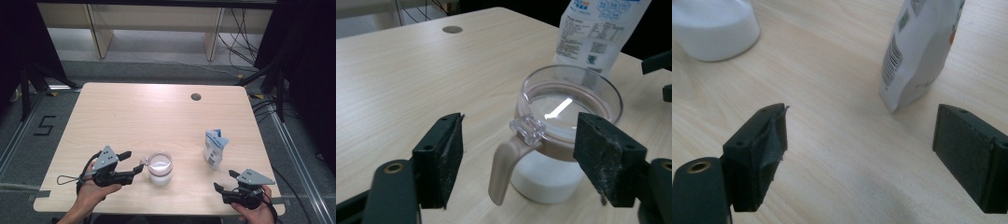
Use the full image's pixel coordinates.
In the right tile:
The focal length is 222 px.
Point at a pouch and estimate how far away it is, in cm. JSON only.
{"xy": [922, 41], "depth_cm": 11.9}
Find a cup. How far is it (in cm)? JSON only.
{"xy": [711, 22], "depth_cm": 19.0}
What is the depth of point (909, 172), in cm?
14.7
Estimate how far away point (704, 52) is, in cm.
20.8
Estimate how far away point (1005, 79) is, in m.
0.193
